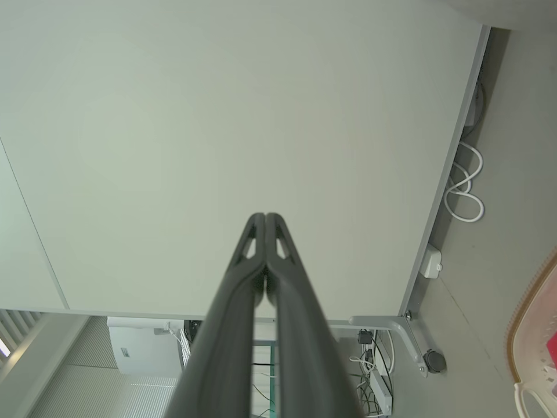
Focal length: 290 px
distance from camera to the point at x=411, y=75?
About 25.0 in.

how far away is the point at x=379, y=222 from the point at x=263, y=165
Just about 14.6 in.

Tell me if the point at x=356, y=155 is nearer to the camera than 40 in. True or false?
True.

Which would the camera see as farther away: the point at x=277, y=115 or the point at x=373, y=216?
The point at x=373, y=216 is further away.

